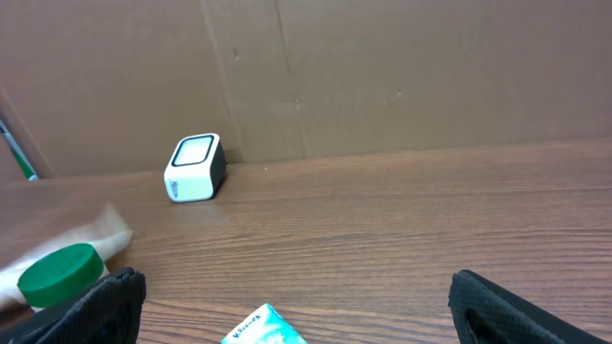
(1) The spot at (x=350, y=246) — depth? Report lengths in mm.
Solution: approx. 386 mm
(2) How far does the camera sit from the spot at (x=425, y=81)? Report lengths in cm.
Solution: approx. 54.5 cm
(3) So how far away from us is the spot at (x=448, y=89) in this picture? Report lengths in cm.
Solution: approx. 54.2 cm
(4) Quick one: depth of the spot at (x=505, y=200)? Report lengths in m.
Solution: approx. 0.414 m
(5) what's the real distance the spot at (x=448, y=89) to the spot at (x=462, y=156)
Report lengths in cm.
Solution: approx. 12.0 cm
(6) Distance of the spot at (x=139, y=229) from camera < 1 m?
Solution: yes
